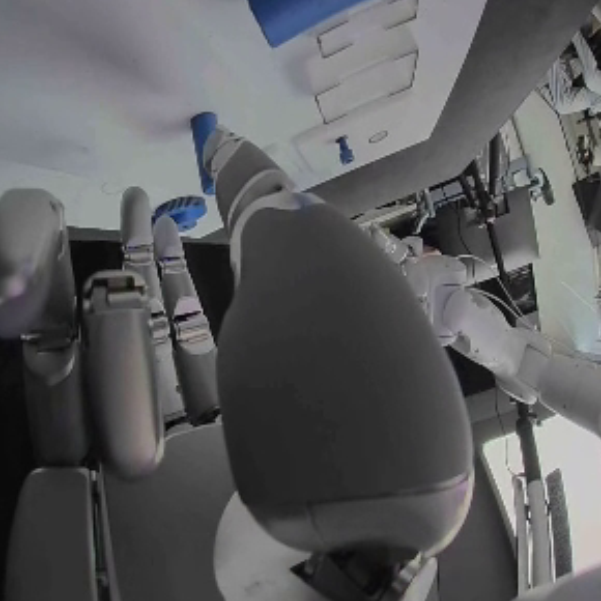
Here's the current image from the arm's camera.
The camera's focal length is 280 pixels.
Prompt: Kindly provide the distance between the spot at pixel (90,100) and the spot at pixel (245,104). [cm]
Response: 9.8 cm.

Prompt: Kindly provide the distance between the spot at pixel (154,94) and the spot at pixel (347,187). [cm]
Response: 38.4 cm.

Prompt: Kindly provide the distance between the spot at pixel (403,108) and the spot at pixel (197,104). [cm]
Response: 18.5 cm.

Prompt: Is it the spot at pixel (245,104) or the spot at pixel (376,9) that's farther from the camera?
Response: The spot at pixel (245,104).

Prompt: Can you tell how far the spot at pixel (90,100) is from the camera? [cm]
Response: 9.7 cm.

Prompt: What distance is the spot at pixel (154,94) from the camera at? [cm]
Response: 11.8 cm.

